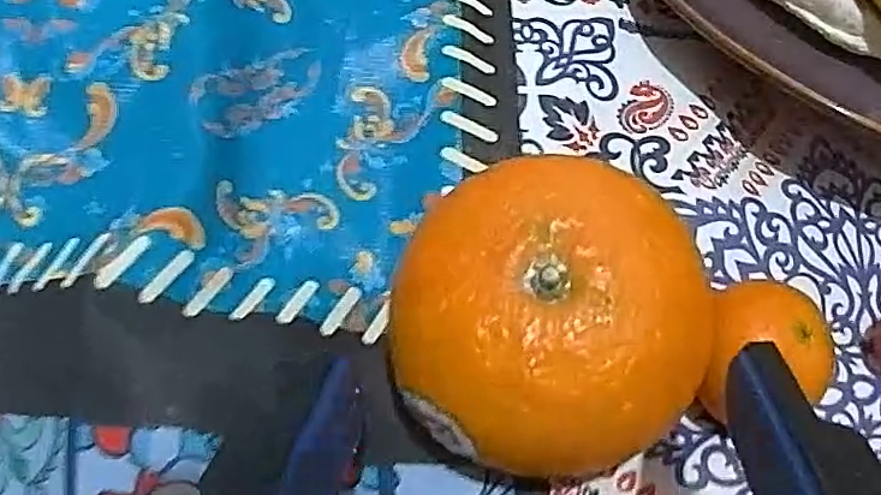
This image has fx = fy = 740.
Input: Someone behind the camera is looking at the small mandarin at (783, 318). Which way should they turn their head to see the large orange at (547, 314), right or left?
Output: Left.
Input: In the camera view, does sliding the large orange at (547, 314) toward the small mandarin at (783, 318) mean moving it left or right?
Output: Right.
